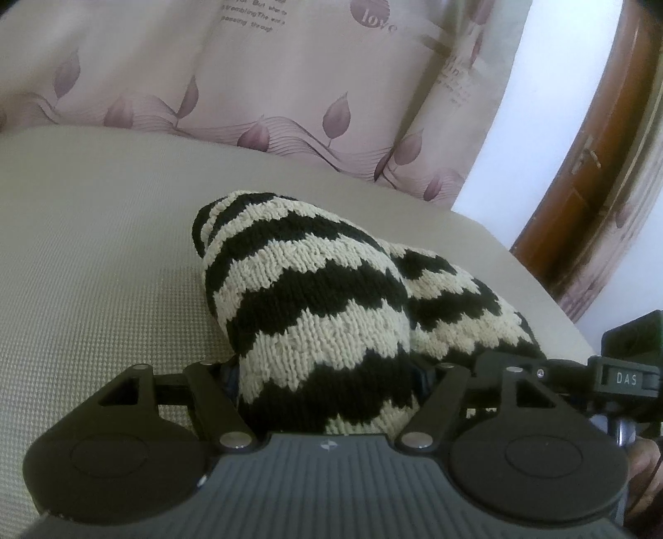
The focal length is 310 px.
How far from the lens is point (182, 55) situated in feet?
1.170

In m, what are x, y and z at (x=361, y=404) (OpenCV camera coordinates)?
(0.009, 0.036, 0.081)

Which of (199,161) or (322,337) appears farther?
(199,161)

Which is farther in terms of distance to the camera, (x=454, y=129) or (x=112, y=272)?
(x=454, y=129)

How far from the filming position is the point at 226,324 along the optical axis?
0.099 metres

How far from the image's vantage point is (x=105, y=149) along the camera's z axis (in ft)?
1.044

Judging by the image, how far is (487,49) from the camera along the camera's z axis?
0.476m

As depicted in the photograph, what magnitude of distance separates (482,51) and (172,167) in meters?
0.642

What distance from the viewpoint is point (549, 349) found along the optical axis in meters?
0.321

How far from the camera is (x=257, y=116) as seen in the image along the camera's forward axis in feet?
1.561

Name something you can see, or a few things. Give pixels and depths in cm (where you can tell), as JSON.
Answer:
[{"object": "small black-and-cream zigzag knitted garment", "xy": [315, 315], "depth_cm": 9.0}, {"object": "brown wooden door", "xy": [588, 174]}]

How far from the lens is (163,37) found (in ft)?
1.068

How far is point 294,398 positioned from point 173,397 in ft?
0.130

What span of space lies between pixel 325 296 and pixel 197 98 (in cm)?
47.8

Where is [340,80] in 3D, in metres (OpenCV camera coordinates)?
(0.019, -0.349, 0.486)

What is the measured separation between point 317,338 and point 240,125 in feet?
1.630

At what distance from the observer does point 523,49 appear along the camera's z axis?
504mm
